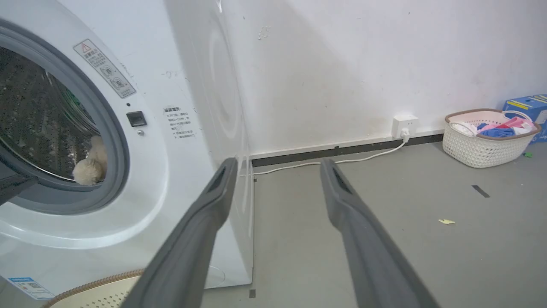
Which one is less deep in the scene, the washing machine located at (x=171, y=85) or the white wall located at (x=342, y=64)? washing machine
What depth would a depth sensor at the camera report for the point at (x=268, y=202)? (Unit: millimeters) 812
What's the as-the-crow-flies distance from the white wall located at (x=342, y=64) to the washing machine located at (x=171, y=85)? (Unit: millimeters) 707
